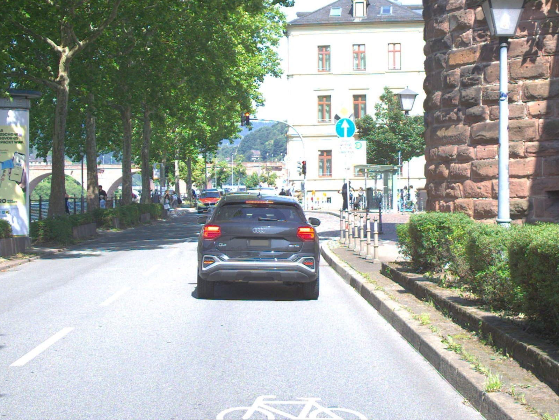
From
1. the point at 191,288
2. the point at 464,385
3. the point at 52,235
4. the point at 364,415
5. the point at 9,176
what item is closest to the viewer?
the point at 364,415

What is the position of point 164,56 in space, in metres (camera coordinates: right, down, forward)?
(-5.79, -7.65, 60.15)

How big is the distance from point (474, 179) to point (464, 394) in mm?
18333

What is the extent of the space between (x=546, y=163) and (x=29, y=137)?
14152mm

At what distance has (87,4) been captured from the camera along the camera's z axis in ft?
137

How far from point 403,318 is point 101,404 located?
584 cm

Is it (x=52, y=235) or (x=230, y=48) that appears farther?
(x=230, y=48)

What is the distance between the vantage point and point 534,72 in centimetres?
2609

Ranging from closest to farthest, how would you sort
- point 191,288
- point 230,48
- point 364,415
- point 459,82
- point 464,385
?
point 364,415 < point 464,385 < point 191,288 < point 459,82 < point 230,48

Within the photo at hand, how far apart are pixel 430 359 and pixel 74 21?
3223 cm

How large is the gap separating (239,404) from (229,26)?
1597 inches

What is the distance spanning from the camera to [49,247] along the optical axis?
33399 mm

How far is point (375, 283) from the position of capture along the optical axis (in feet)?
61.2

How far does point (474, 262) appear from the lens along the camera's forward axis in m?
12.9

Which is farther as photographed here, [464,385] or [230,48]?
[230,48]

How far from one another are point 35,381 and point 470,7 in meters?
19.6

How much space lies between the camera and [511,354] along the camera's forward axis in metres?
10.0

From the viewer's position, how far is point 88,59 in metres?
45.1

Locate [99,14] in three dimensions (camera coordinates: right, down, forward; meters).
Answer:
(-6.49, -6.98, 43.08)

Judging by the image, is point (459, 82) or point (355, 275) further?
point (459, 82)

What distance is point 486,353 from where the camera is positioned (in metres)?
10.4

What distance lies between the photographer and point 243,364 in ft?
35.3

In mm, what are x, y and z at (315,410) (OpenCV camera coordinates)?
(259, 1421, 8584)
